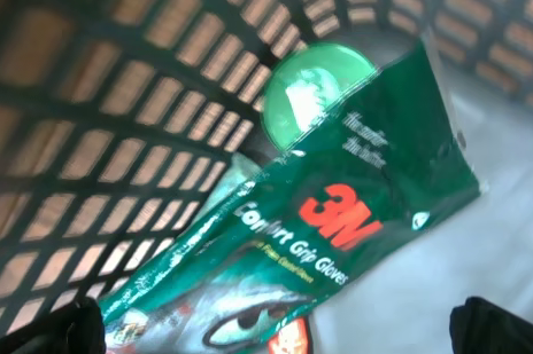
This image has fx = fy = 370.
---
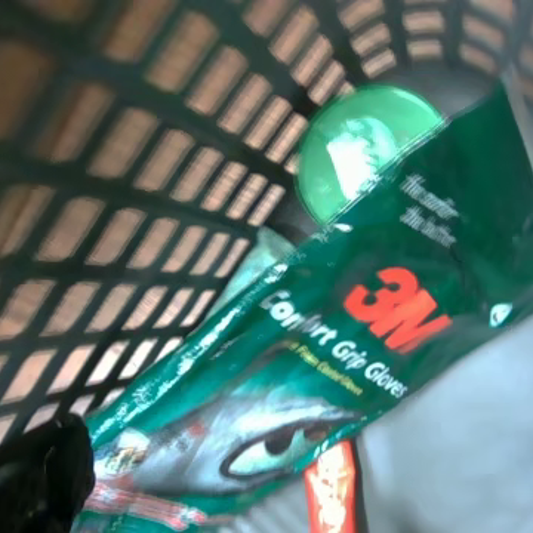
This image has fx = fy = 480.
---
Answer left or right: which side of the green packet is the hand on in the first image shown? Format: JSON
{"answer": "left"}

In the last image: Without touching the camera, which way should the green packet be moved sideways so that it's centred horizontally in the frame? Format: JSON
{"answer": "left"}

